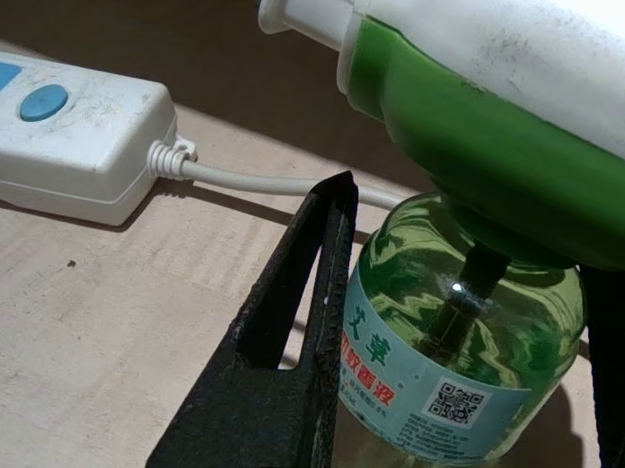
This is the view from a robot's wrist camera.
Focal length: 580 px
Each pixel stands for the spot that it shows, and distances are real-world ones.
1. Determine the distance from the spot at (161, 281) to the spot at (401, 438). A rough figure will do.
0.13 meters or so.
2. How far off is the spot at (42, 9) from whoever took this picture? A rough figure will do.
Its depth is about 0.33 meters.
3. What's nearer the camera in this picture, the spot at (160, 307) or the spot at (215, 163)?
It's the spot at (160, 307).
